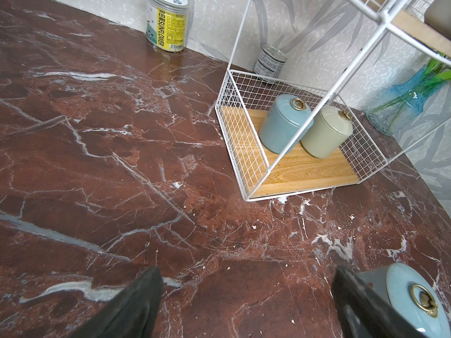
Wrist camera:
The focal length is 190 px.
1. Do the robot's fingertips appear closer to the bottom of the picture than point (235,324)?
No.
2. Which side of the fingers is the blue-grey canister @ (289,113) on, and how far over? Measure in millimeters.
Right 67 mm.
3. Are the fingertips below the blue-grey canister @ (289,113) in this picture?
Yes.
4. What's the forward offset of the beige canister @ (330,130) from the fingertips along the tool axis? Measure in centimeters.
27.7 cm.
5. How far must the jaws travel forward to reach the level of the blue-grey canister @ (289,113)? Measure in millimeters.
245 mm.
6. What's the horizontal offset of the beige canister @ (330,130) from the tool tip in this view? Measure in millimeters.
Right 153 mm.
